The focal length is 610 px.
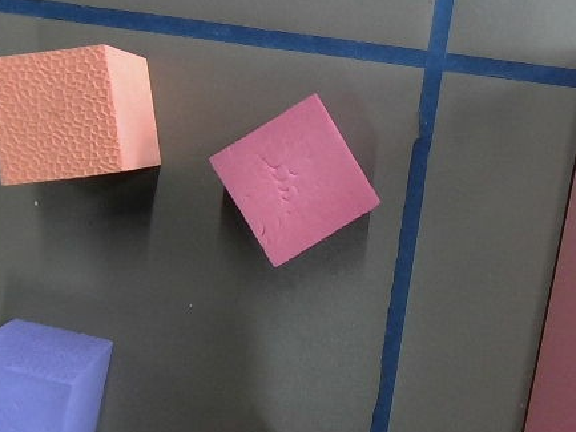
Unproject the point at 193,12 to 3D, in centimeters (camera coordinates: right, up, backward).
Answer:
(-5.2, 11.3, -33.9)

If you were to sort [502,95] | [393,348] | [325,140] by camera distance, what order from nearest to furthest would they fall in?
1. [325,140]
2. [502,95]
3. [393,348]

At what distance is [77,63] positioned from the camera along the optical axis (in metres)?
0.288

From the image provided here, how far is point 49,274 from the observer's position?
36.7 centimetres

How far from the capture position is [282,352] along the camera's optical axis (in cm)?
36.5

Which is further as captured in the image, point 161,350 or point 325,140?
point 161,350

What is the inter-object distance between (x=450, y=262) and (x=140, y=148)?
182mm

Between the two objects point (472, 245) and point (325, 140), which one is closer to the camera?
point (325, 140)

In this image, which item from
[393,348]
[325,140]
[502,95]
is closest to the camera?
[325,140]

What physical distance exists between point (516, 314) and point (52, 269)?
27.0 cm

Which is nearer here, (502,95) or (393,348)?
(502,95)

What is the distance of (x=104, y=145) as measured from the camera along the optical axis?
0.960 feet

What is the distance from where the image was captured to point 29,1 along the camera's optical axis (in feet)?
1.131

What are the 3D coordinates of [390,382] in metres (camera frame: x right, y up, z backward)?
(0.060, -0.097, -0.363)

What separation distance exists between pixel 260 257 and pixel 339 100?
10.1 cm

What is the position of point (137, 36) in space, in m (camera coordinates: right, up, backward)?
(-0.084, 0.100, -0.343)

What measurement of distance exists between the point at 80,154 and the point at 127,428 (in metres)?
0.177

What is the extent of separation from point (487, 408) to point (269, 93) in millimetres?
223

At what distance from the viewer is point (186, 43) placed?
34.2 cm

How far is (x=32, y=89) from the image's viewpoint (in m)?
0.292

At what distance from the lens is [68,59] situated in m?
0.288

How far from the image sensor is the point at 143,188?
1.167 ft
